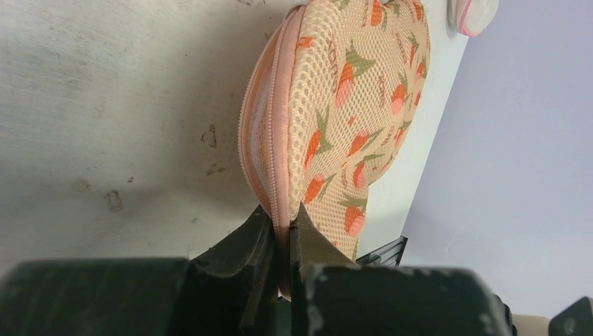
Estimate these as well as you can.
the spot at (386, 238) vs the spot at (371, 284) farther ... the spot at (386, 238)
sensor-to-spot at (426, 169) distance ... 73.4cm
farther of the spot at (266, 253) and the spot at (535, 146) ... the spot at (535, 146)
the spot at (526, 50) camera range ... 64.5cm
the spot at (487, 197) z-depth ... 66.4cm
